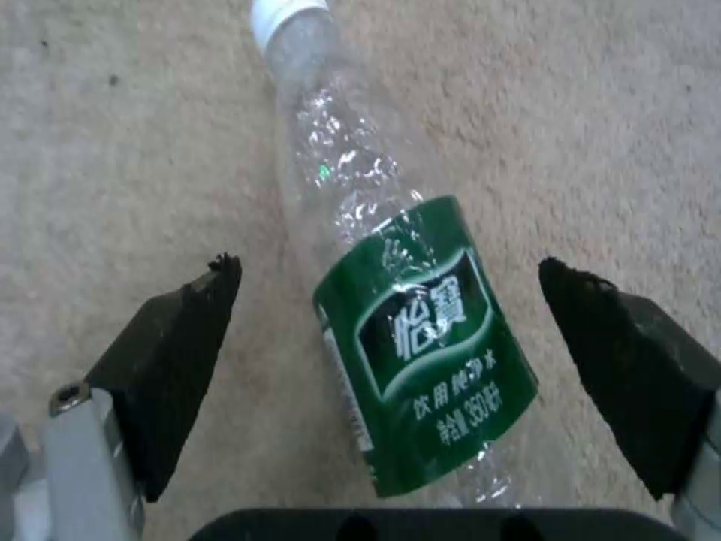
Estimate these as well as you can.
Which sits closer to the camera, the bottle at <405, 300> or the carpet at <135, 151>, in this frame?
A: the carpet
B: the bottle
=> B: the bottle
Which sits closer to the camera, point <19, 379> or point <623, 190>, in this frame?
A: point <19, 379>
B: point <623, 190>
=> A: point <19, 379>
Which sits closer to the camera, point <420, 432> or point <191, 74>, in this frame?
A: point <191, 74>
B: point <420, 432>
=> B: point <420, 432>
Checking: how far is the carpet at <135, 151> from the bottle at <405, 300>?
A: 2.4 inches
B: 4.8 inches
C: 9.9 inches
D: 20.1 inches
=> B: 4.8 inches
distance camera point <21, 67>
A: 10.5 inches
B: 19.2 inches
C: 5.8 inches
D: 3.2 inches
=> C: 5.8 inches
